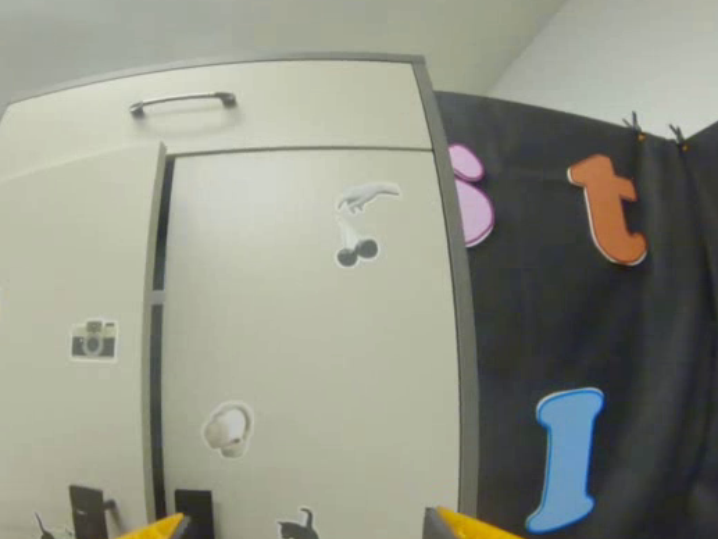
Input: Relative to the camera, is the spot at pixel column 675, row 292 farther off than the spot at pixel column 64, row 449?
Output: yes
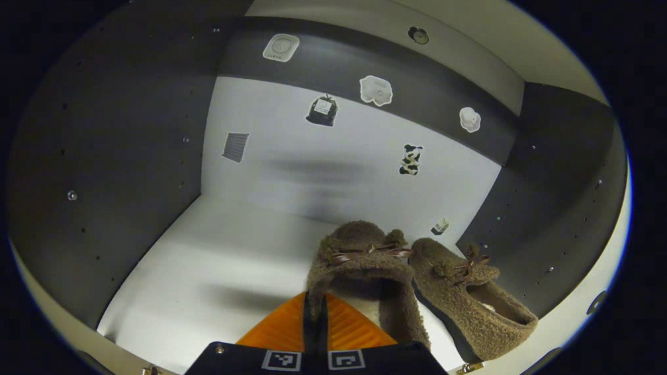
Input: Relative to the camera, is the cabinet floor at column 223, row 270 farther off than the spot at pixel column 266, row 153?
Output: no
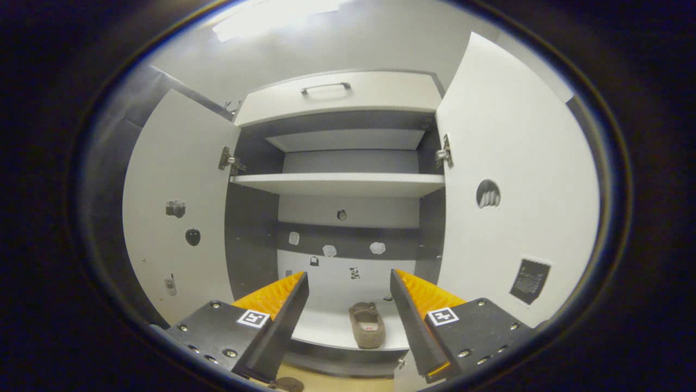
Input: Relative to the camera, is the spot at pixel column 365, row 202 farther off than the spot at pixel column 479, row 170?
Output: yes
